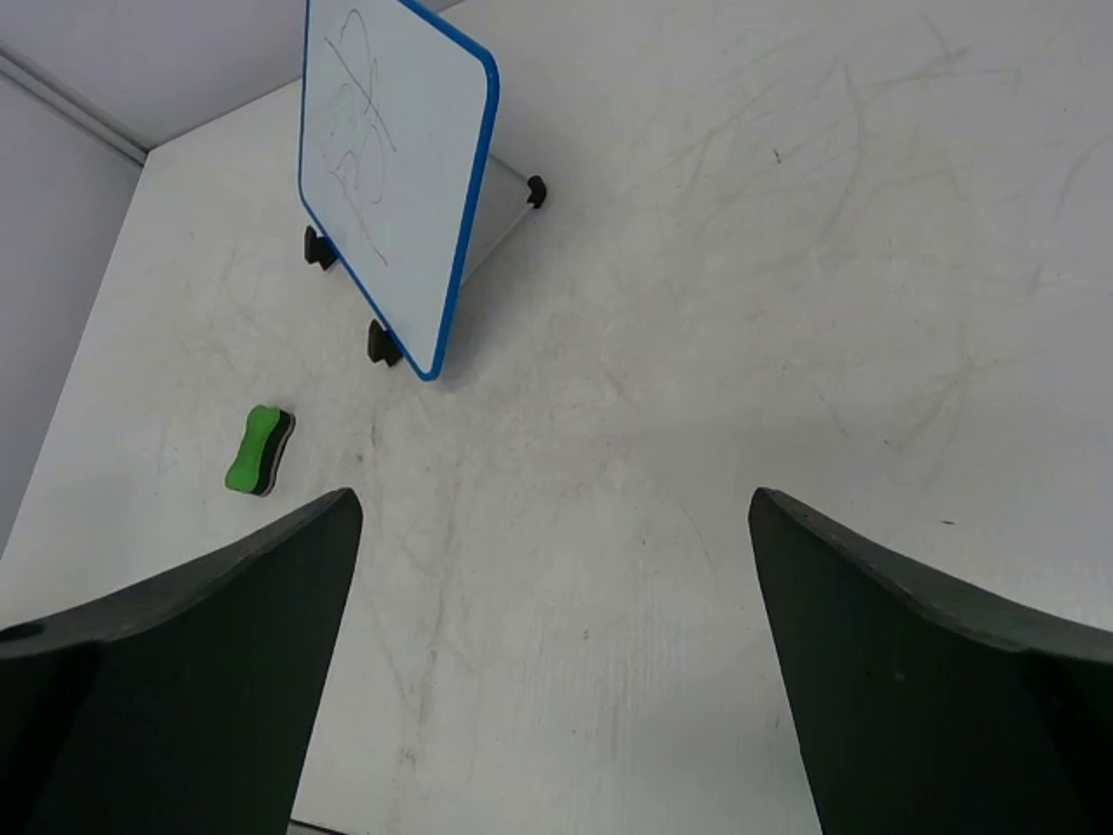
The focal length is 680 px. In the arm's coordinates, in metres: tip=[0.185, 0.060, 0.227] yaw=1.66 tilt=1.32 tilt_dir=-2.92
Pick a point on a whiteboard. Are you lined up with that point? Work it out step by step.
Whiteboard: at (400, 91)
Spot straight below the gripper: (770, 622)
Error right in the image ≈ -0.161 m
Error up in the image ≈ 0.315 m
Image right, in the arm's axes = (cos(yaw), sin(yaw)) = (cos(1.66), sin(1.66)) = (-0.089, 0.996)
Image up, in the arm's axes = (-sin(yaw), cos(yaw)) = (-0.996, -0.089)
Move = error right × image right + error up × image up = -0.161 × (-0.089, 0.996) + 0.315 × (-0.996, -0.089) = (-0.299, -0.188) m
Goal = tip + move = (0.185, 0.060) + (-0.299, -0.188) = (-0.114, -0.128) m
Length of the move = √((-0.299)² + (-0.188)²) = 0.353 m
Lined up (within 0.02 m)? 0.353 ≥ 0.02, so no
